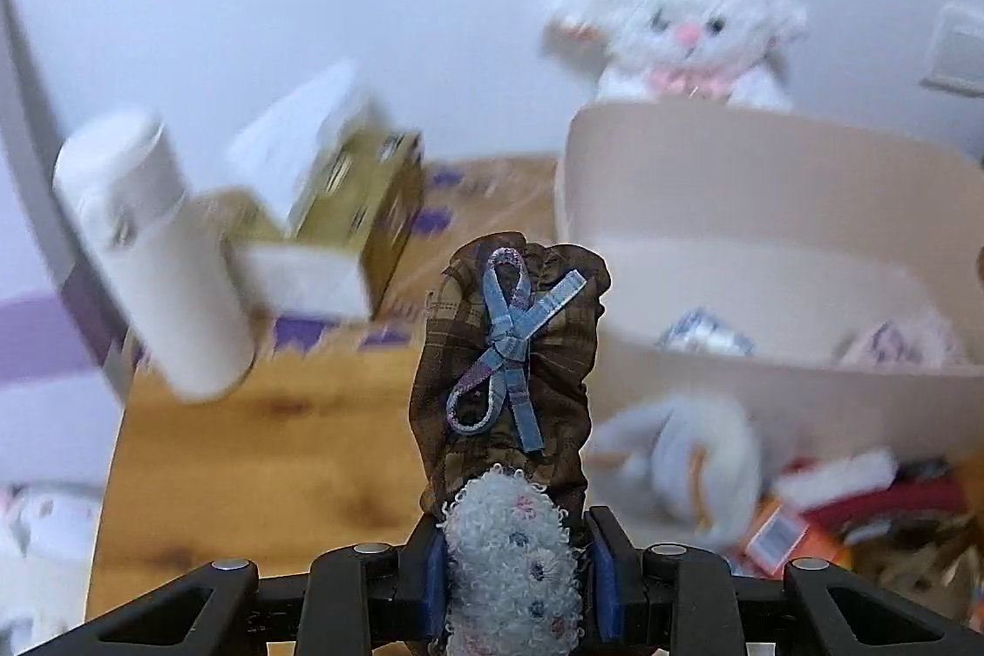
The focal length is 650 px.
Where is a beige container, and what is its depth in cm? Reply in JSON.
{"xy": [810, 212], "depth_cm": 42.6}
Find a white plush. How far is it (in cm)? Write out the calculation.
Location: (685, 451)
Opposite edges: (656, 521), (702, 392)
Size in the image = √((702 - 656)² + (521 - 392)²) = 137 px
Actual size ≈ 5.8 cm
Depth = focal length · actual size / size in the image = 650 · 5.8 / 137 = 27.5 cm
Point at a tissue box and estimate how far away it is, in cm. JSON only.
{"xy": [341, 202], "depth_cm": 39.4}
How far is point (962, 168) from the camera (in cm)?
36.3
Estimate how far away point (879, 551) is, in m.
0.290
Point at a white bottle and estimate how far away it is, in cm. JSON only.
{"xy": [152, 255], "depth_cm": 29.0}
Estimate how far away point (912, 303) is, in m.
0.428
